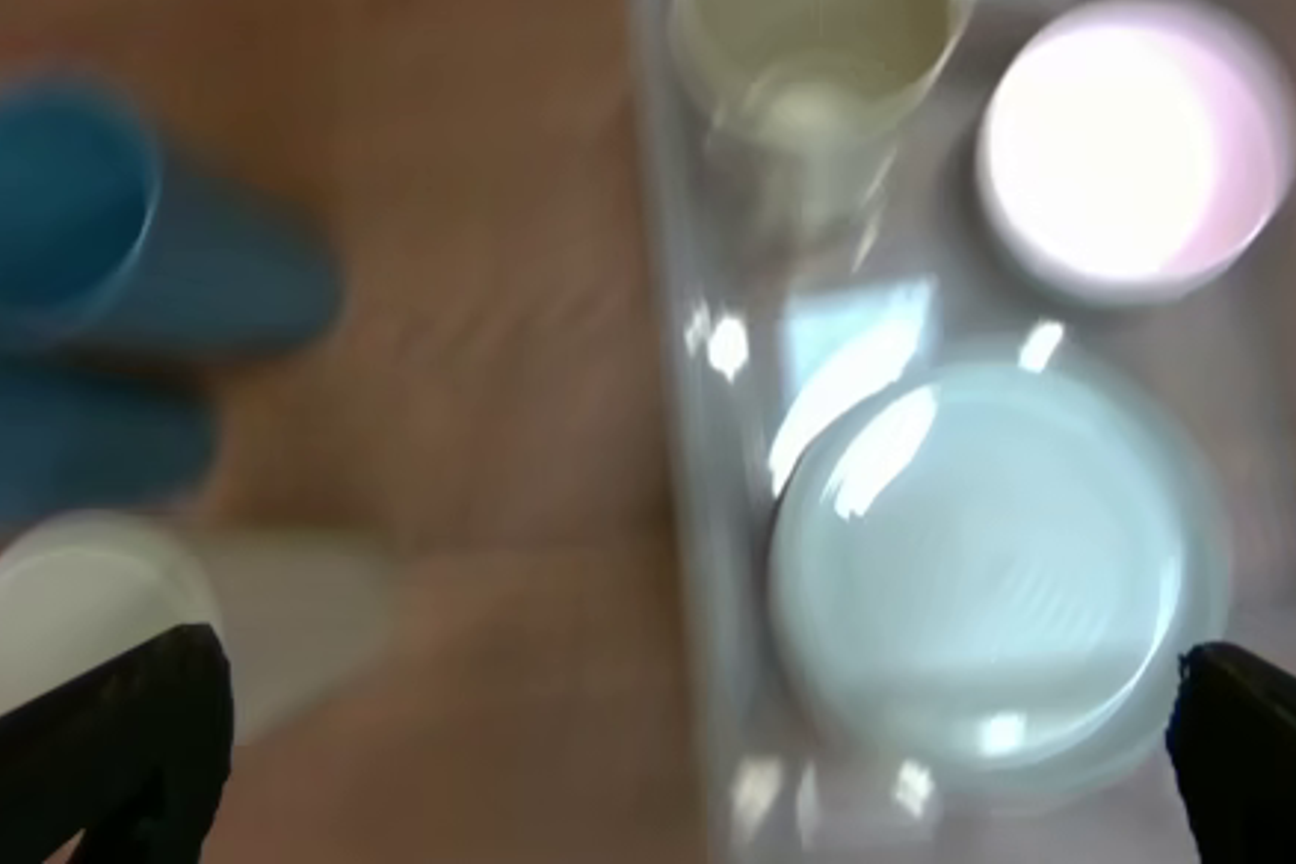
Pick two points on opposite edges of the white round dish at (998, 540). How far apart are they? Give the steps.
Actual span: about 18.8 cm
Opposite edges: (890, 754), (1109, 375)
Span in the image = sqrt((1109 - 890)^2 + (754 - 375)^2) = 438 px
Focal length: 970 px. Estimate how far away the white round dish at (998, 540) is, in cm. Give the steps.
Distance from the camera = focal length * actual span / span in the image = 970 * 18.8 / 438 = 41.6 cm
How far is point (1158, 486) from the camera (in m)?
0.42
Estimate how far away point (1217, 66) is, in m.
0.40
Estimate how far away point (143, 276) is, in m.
0.33
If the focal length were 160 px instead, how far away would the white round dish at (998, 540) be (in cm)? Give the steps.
Distance from the camera = focal length * actual span / span in the image = 160 * 18.8 / 438 = 6.9 cm
